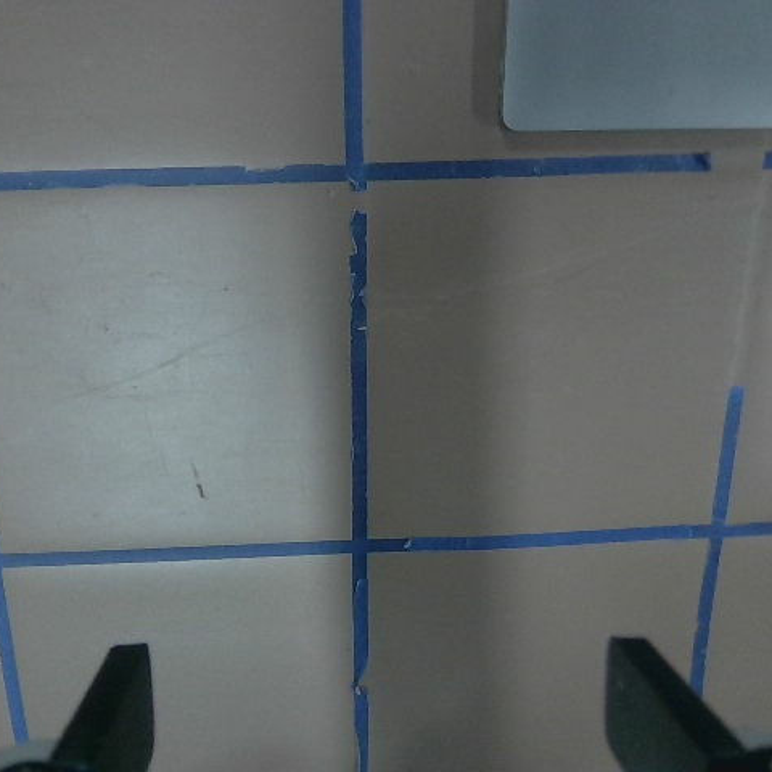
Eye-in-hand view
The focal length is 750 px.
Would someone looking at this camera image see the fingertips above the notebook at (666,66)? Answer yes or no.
No.
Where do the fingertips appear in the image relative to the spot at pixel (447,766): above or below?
The fingertips appear above the spot at pixel (447,766) in the image.
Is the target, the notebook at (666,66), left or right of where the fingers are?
It's right for the notebook at (666,66).
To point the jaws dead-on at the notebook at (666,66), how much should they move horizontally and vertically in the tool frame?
You'd move 0.177m to the right and 0.205m up.
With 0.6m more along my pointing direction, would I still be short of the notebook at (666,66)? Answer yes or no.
no
